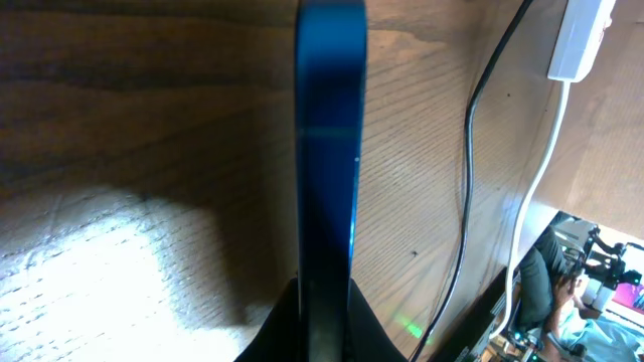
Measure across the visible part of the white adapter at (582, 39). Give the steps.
True span ≈ 3.7 cm
Edges: (560, 33), (598, 44)
Span in the image = √((598 − 560)² + (44 − 33)²) = 40 px
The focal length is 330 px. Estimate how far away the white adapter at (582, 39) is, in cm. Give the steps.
Distance = focal length × true span ÷ span in the image = 330 × 3.7 ÷ 40 = 30.5 cm
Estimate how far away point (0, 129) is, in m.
0.068
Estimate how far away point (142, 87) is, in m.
0.083
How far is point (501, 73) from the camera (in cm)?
24.2
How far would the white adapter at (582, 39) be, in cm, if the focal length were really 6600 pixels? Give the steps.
Distance = focal length × true span ÷ span in the image = 6600 × 3.7 ÷ 40 = 610.5 cm
